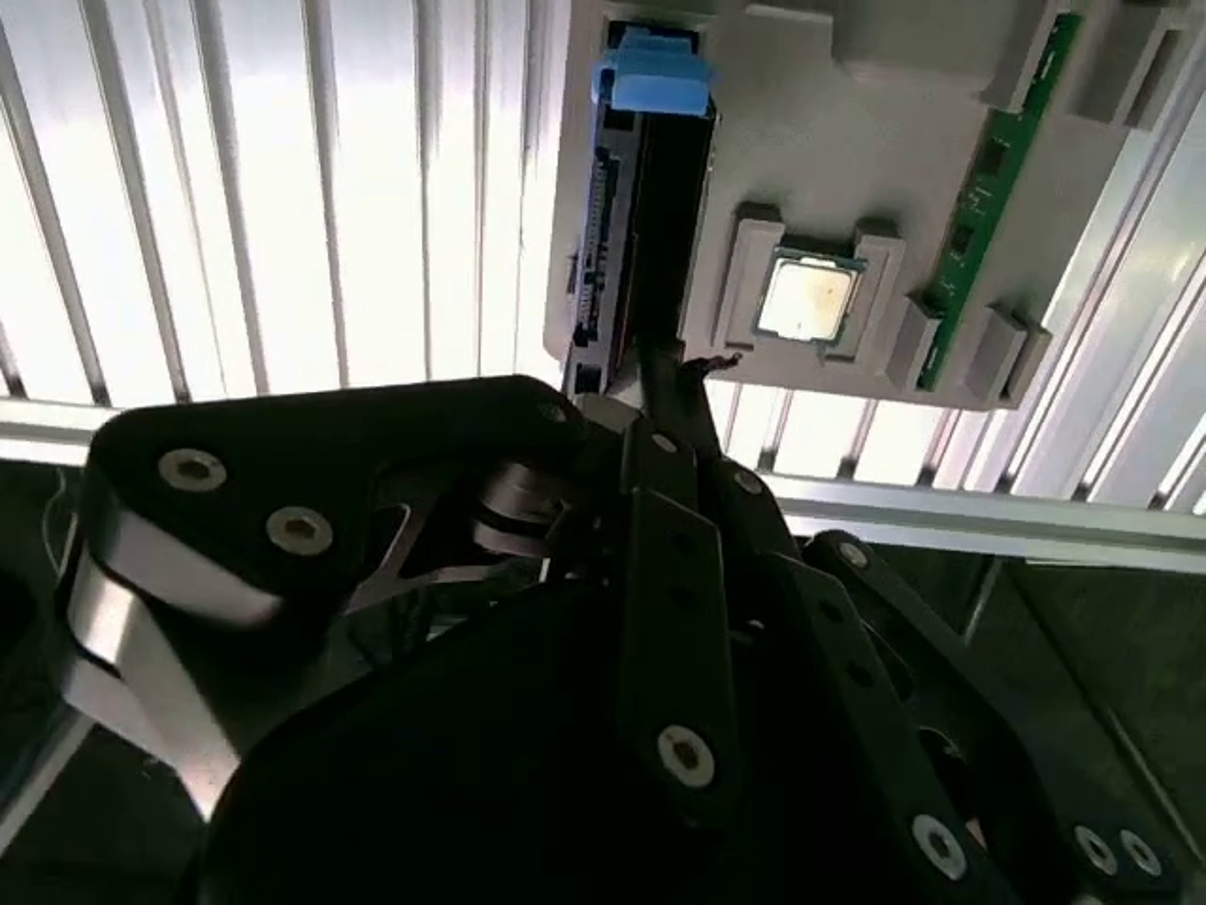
**If a tracker's offset is estimated x minus true x (rightward positive), and it put the estimate on the disk when the truth was the processor chip at pixel (811, 300), is the offset positive or negative?**
Negative

**If this photo is mirrored horizontally, which side of the processor chip at pixel (811, 300) will the disk be on, left or right?**
Right

**Starting at the camera, which would the arm touch after the longer straight move, the processor chip at pixel (811, 300) or the disk?**
The processor chip

**Suppose a person claims the processor chip at pixel (811, 300) is closer to the lens than the disk. Is that person right or wrong?**
Wrong

